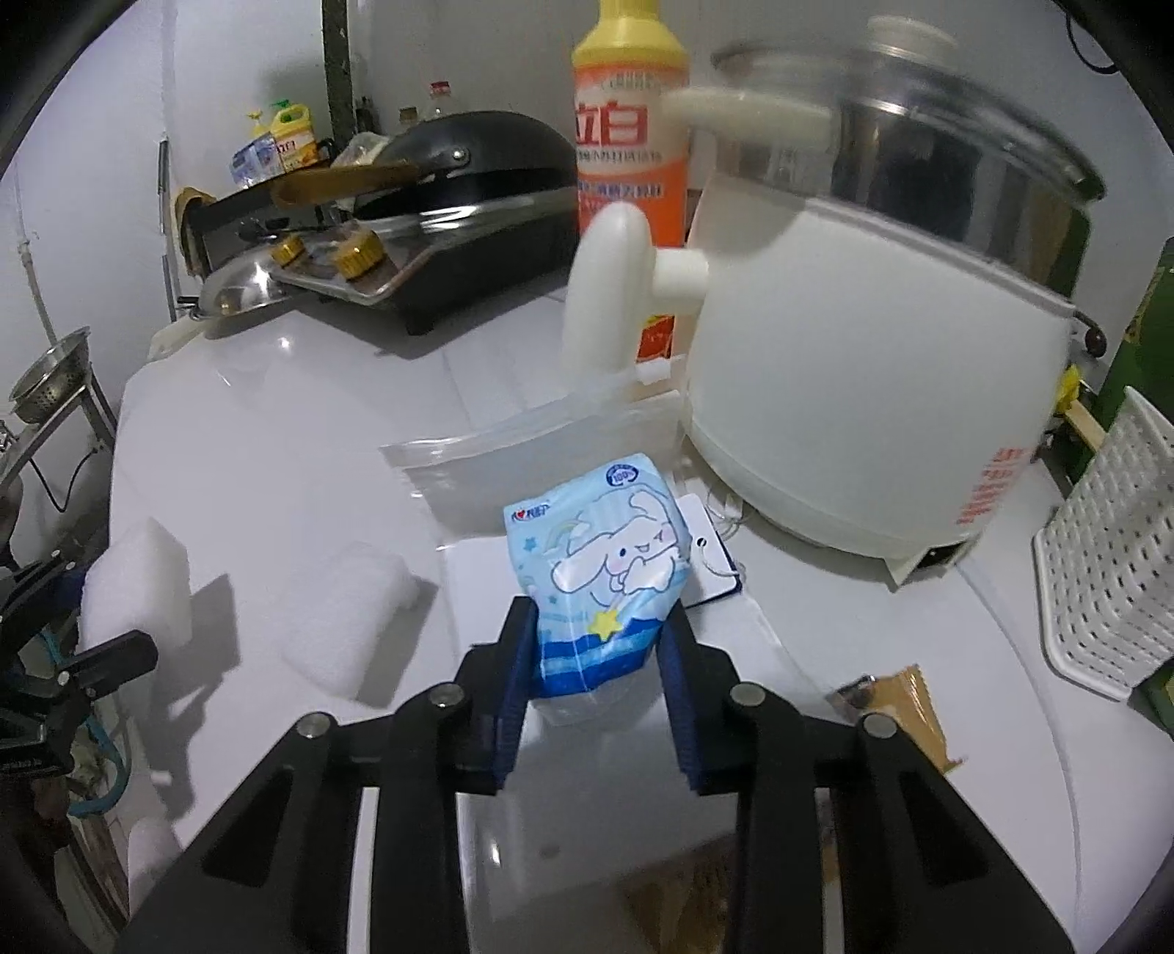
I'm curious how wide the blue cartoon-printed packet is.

~0.047 m

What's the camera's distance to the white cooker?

~0.103 m

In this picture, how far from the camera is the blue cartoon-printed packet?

~0.118 m

